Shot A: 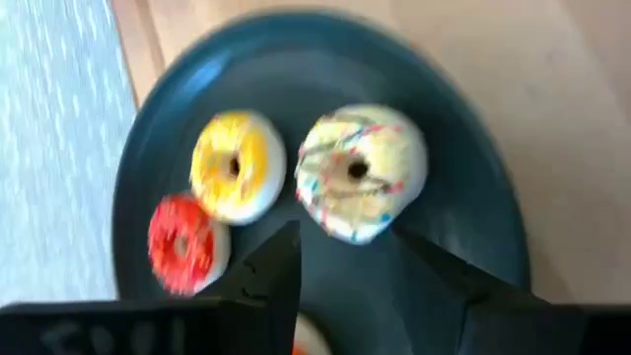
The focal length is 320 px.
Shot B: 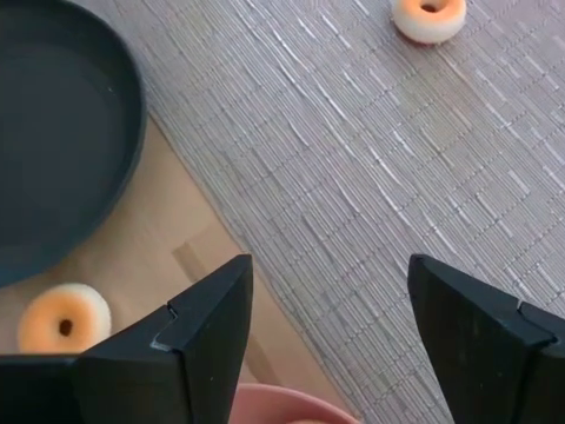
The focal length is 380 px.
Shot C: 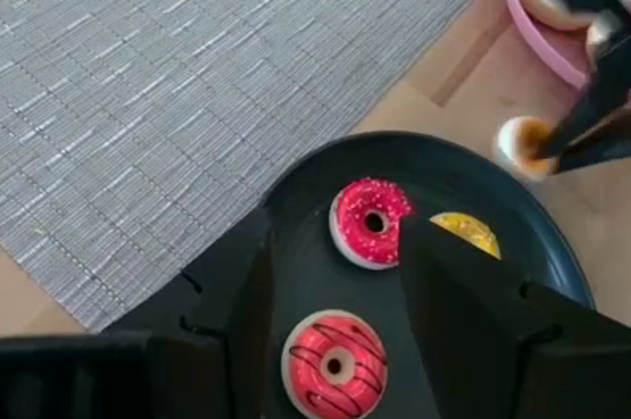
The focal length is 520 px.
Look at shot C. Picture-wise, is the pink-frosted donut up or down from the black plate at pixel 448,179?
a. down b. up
a
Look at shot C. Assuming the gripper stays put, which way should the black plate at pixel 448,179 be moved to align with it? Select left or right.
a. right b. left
b
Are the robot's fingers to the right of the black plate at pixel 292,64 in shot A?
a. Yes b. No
a
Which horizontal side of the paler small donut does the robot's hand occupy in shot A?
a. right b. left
a
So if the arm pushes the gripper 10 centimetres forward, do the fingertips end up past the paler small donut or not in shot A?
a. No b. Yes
b
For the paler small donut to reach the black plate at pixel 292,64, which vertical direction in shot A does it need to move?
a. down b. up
b
